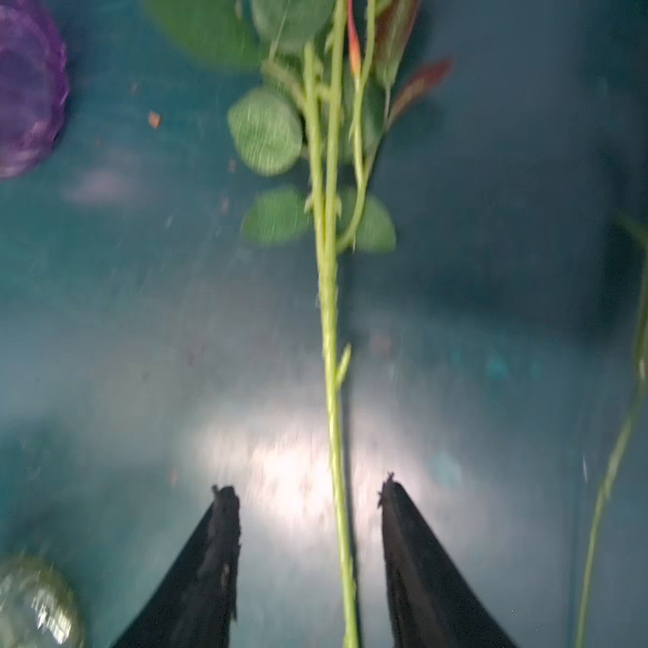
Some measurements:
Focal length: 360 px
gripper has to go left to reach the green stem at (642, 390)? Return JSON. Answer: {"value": false}
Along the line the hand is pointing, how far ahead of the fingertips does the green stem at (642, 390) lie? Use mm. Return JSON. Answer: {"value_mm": 40}
